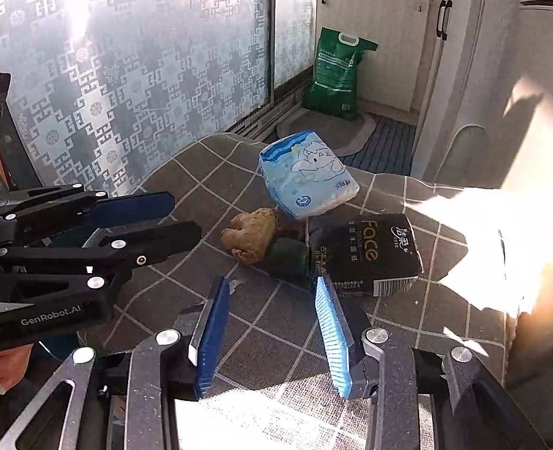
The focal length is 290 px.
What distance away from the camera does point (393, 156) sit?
1.08m

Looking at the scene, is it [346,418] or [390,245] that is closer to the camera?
[346,418]

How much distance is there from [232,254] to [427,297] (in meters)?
0.14

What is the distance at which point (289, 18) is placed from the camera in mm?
1028

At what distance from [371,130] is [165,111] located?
0.94m

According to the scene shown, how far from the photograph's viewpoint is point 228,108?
87.3cm

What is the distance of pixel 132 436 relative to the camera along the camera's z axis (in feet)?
0.14

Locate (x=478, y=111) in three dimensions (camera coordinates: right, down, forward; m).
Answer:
(0.355, -0.191, 0.384)

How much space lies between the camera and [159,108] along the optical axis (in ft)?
2.01

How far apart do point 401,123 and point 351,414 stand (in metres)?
1.45

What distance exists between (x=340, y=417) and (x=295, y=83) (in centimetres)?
142.3

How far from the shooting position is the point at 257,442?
0.338 feet

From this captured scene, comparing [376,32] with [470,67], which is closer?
[470,67]

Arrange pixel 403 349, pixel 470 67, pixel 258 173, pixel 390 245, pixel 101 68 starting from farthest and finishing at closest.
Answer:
pixel 101 68
pixel 470 67
pixel 258 173
pixel 390 245
pixel 403 349

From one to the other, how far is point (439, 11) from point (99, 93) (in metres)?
0.96

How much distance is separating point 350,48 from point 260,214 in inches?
50.23

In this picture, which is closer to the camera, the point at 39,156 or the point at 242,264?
the point at 242,264

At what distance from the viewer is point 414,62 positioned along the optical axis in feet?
3.49

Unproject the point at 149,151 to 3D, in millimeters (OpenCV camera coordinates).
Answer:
(-312, -176, 642)

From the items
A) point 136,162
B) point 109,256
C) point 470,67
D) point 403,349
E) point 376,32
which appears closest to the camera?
point 403,349

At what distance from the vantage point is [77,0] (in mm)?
291

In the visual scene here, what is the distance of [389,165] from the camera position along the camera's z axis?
1036mm

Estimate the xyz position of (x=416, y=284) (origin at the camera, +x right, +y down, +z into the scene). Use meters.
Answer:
(0.096, 0.042, 0.180)
